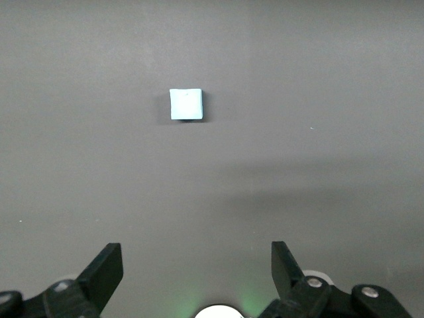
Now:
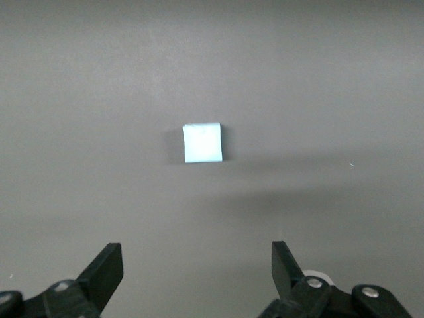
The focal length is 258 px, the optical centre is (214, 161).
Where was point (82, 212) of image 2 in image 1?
[83, 165]
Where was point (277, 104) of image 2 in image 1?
[249, 74]
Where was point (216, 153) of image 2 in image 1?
[197, 112]
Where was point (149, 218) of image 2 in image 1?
[140, 172]
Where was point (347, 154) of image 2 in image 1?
[307, 118]
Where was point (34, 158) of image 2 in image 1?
[41, 117]
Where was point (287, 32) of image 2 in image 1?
[258, 13]
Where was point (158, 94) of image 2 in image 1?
[149, 63]
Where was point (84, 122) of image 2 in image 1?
[85, 86]
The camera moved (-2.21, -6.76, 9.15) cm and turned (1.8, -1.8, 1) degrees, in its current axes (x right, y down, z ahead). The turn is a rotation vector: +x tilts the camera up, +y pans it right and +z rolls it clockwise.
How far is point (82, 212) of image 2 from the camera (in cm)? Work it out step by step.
Match in image 1: (83, 165)
Lens distortion: small
Corrected for the turn = (83, 165) rotated by (-1.8, 1.8, -1) degrees = (93, 175)
Parallax in y = 175 − 212 = -37 px
Pixels from centre = 175 − 161 = 14 px
Depth = (focal length × move down − pixels from centre × move ahead) / parallax = (258 × (-6.76) − 14 × 9.15) / (-37) = (-1744.08 − 128.1) / (-37) = -1872.18 / (-37) = 50.6 cm
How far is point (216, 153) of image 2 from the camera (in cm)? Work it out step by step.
Match in image 1: (197, 112)
Lens distortion: small
Corrected for the turn = (197, 112) rotated by (-1.8, 1.8, -1) degrees = (204, 121)
Parallax in y = 121 − 153 = -32 px
Pixels from centre = 121 − 161 = -40 px
Depth = (focal length × move down − pixels from centre × move ahead) / parallax = (258 × (-6.76) − (-40) × 9.15) / (-32) = (-1744.08 − (-366)) / (-32) = -1378.08 / (-32) = 43.1 cm
